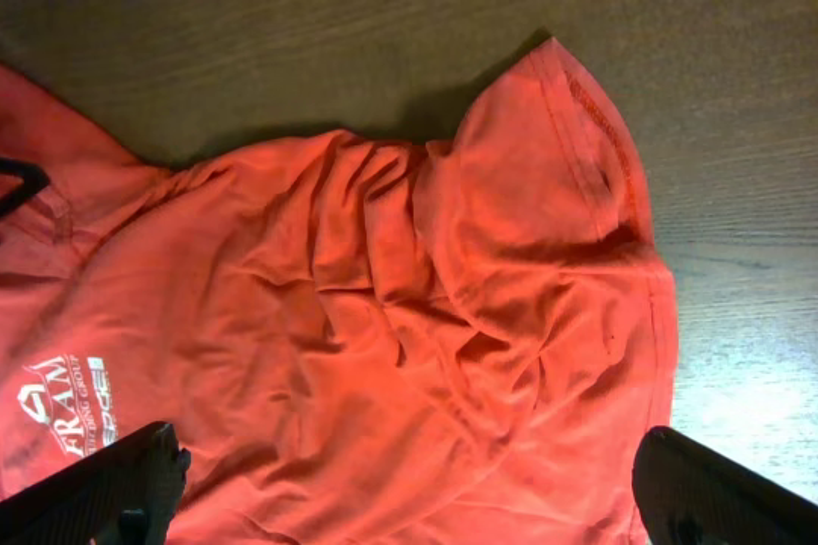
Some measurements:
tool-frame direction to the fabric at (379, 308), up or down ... down
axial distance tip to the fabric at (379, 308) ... 8 in
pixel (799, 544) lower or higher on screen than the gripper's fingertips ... lower
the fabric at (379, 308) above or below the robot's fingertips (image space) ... above
